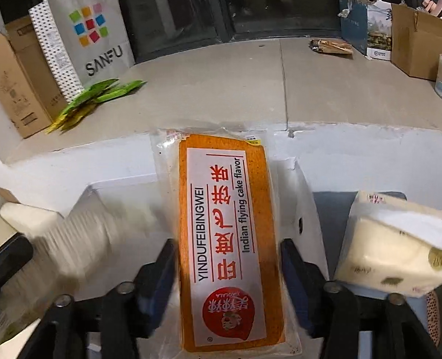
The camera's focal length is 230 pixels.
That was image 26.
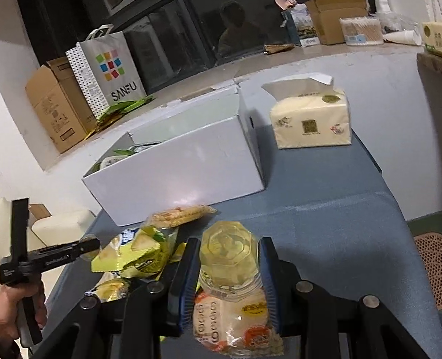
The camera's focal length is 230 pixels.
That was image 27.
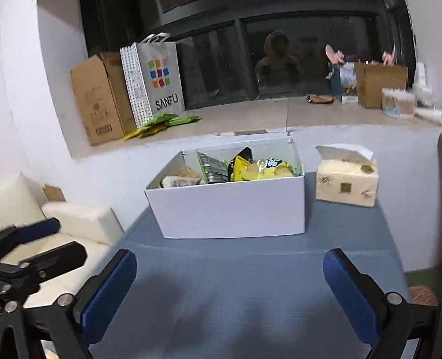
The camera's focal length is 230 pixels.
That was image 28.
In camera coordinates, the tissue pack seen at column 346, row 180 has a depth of 15.8 in.
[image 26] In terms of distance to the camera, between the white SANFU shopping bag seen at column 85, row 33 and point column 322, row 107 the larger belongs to the white SANFU shopping bag seen at column 85, row 33.
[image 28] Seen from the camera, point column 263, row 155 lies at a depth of 21.3 in.
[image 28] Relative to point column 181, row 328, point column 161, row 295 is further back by 2.4 in.
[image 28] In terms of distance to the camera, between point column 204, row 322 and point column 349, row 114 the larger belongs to point column 349, row 114.
